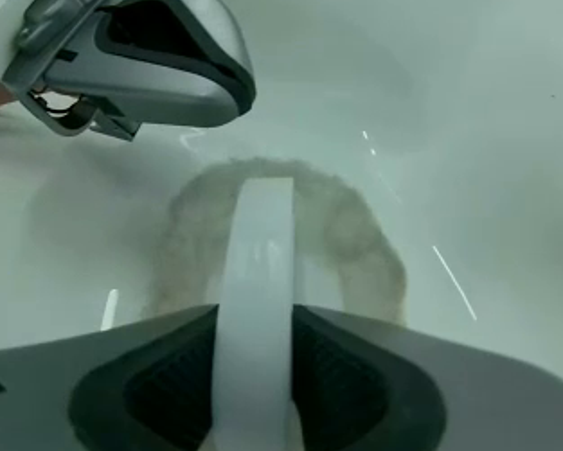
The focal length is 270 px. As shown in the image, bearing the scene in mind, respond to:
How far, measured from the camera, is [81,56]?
0.094 metres

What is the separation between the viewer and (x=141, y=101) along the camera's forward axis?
0.102 metres

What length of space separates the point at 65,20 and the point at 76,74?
0.117 ft

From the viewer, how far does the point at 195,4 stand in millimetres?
99

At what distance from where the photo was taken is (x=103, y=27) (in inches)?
3.76

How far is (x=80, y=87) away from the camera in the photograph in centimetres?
9.5

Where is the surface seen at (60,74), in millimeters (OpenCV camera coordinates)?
(-107, -68, 94)

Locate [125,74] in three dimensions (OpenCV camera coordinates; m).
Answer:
(-0.069, -0.064, 0.095)

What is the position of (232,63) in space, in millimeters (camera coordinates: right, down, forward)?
(-20, -68, 100)

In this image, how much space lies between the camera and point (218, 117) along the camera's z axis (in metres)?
0.110

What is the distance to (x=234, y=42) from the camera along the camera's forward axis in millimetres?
100

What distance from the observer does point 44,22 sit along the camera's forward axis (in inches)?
3.20

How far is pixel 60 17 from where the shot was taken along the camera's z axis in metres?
0.085

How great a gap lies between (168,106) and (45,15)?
8.6 cm
